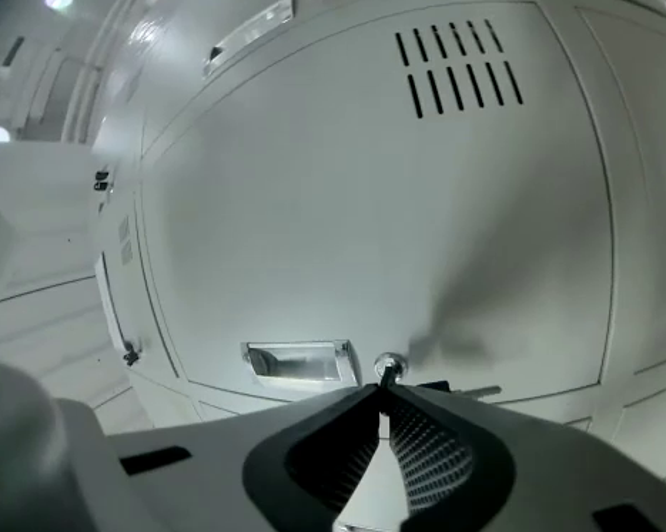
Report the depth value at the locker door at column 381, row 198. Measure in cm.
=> around 11.5 cm
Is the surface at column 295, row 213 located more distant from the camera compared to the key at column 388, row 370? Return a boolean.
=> true
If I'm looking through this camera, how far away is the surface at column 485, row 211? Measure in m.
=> around 0.092 m
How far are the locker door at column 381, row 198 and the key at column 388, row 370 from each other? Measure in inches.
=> around 4.0 in
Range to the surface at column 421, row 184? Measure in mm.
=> around 105 mm
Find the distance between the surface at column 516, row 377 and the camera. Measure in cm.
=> around 9.0 cm
